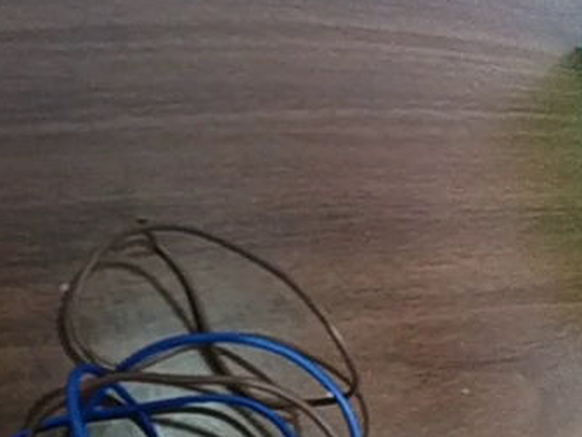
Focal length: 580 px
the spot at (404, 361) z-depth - 159 mm
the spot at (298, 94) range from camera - 186 mm
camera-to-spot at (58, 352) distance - 122 mm
